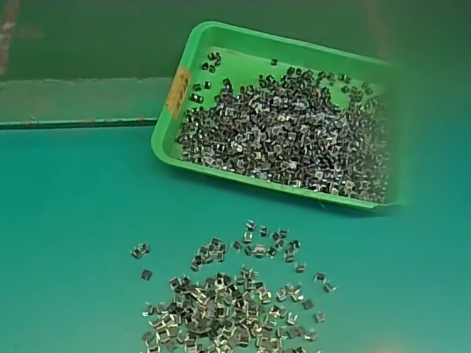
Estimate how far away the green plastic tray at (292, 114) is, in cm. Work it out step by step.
Edges: (157, 121), (403, 178)
Actual span: about 22.9 cm
Apparent span = sqrt((403 - 157)^2 + (178 - 121)^2) = 253 px
Focal length: about 410 px
Depth = focal length * actual span / apparent span = 410 * 22.9 / 253 = 37.1 cm
